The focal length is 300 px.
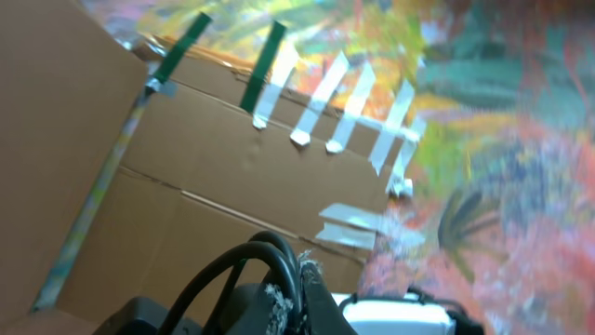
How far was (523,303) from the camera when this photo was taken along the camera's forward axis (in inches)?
36.50

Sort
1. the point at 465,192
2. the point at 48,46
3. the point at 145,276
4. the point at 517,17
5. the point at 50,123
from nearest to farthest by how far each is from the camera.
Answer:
the point at 48,46
the point at 50,123
the point at 145,276
the point at 465,192
the point at 517,17

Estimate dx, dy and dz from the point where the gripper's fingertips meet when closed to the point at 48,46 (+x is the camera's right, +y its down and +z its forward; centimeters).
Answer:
(-47.1, -26.2, 47.0)

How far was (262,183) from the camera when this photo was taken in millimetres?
925

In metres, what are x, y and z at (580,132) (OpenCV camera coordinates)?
(0.940, -0.118, 0.997)

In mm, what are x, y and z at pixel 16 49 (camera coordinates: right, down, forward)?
(-482, -202, 513)

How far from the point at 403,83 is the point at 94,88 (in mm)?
881

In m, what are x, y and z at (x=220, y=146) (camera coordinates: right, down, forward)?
(-0.239, -0.066, 0.931)

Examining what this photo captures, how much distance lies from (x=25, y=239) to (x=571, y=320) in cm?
152.5

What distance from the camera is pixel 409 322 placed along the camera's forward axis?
0.315 m

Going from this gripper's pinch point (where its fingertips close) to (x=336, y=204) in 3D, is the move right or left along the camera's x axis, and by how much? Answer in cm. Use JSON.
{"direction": "right", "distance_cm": 11.6}

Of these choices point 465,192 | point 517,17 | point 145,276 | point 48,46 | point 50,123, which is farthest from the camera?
point 517,17

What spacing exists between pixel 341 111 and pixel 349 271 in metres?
0.495

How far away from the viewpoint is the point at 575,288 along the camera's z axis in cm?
93.9

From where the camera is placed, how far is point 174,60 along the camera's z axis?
3.128ft

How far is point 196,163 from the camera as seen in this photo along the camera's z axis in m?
0.923

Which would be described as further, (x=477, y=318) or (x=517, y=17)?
(x=517, y=17)

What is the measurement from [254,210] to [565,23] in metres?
1.231

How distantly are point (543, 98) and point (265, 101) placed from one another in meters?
0.930

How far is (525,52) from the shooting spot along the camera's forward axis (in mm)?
1021

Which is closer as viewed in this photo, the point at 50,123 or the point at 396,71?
the point at 50,123

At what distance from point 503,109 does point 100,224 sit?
1327mm

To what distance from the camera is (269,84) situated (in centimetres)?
96.1

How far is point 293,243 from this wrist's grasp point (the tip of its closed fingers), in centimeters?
83.7

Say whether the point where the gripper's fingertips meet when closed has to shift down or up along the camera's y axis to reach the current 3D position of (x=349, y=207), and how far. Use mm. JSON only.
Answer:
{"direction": "down", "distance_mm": 89}

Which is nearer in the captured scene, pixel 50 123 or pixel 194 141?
pixel 50 123

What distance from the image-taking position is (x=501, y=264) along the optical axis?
3.080 feet
